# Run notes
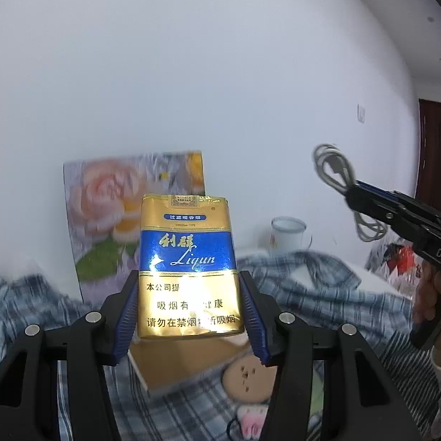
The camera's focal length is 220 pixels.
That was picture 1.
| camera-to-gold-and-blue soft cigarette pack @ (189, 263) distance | 11.3 centimetres |
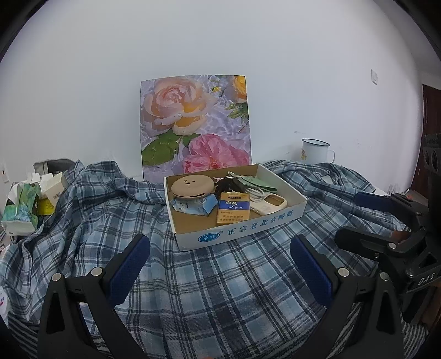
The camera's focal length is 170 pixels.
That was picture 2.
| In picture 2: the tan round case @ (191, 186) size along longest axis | 8.5 centimetres |
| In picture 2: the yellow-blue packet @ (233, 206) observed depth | 30.4 centimetres |
